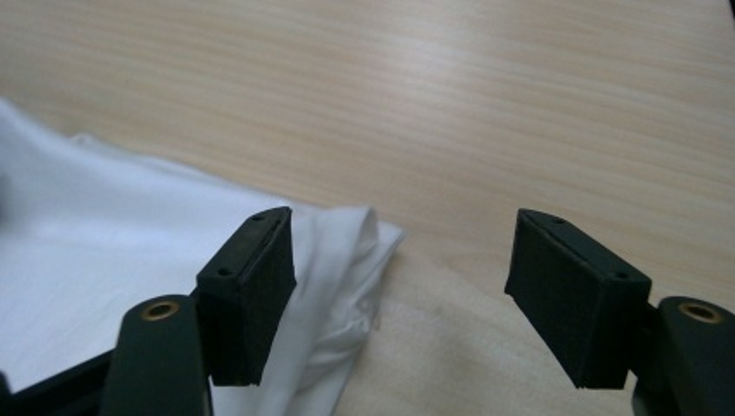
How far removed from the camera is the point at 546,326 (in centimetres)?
8.5

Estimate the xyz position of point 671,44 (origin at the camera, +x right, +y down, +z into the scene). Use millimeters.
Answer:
(196, -106, 241)

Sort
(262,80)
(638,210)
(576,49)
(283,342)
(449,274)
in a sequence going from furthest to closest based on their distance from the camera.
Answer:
(576,49) > (262,80) > (638,210) > (449,274) > (283,342)

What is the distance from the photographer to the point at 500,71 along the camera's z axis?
0.215m

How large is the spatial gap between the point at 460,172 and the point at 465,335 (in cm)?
7.5

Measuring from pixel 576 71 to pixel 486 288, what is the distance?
14.9 cm

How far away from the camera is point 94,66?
20.3 cm

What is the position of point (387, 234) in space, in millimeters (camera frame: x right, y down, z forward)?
(8, 11, 156)

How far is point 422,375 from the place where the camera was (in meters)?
0.138

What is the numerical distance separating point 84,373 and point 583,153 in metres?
0.211

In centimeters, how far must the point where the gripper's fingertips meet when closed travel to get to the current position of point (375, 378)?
6.0

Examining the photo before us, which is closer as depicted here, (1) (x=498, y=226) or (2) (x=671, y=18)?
(1) (x=498, y=226)

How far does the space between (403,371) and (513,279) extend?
0.061 meters

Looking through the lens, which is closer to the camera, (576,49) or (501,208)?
(501,208)

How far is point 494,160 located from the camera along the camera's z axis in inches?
7.29

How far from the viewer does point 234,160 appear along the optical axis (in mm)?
178

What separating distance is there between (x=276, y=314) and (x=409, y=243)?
0.279 feet

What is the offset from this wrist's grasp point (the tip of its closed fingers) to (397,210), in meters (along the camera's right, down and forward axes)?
(0.005, -0.005, 0.056)

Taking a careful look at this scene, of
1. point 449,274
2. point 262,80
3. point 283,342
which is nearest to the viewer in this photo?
point 283,342

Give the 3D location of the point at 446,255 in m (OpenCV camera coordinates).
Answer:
(0.034, 0.020, 0.160)

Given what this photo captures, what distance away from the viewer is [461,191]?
0.175 metres

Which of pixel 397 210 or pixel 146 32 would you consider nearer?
pixel 397 210

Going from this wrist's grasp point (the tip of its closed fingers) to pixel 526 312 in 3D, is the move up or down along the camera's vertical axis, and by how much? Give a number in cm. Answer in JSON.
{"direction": "down", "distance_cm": 2.0}

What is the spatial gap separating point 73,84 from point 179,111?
2.46 inches

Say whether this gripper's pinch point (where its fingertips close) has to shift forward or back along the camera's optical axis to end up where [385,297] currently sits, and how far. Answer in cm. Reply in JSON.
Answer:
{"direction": "forward", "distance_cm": 3.9}

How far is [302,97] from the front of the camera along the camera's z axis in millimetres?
196

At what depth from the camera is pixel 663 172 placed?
0.190m
